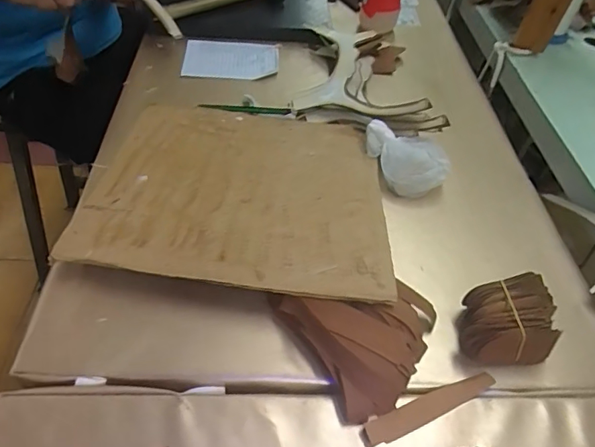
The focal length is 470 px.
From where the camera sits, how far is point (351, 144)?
585 mm

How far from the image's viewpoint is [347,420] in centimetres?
36.8

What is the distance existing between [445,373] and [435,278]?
0.323ft

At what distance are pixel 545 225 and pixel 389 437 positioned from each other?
306 millimetres

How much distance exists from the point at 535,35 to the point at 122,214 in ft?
2.058

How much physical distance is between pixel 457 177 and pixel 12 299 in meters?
1.086

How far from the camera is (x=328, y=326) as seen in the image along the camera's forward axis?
40.1 centimetres

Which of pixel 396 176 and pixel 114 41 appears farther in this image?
pixel 114 41

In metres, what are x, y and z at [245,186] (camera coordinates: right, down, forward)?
(-0.057, -0.040, 0.507)

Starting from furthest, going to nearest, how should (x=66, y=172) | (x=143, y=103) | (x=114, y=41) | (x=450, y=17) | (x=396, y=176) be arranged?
(x=66, y=172) > (x=450, y=17) > (x=114, y=41) > (x=143, y=103) > (x=396, y=176)

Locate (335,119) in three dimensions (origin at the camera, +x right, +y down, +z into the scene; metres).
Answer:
(0.048, -0.134, 0.609)

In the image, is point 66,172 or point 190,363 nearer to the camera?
point 190,363

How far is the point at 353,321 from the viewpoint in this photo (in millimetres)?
399

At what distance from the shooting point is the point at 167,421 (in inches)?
13.83

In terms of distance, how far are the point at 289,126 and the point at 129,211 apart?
9.18 inches

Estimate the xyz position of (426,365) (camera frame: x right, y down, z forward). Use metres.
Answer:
(0.109, 0.120, 0.411)

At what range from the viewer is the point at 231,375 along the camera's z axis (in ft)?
1.280

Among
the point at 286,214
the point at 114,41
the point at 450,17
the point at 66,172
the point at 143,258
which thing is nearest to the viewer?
the point at 143,258

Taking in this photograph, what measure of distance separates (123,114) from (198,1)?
0.751 feet

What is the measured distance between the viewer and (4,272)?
1.165 meters

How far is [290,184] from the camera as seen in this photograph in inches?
20.41

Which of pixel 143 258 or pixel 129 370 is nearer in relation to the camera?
pixel 129 370

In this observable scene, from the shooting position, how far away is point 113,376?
1.232ft
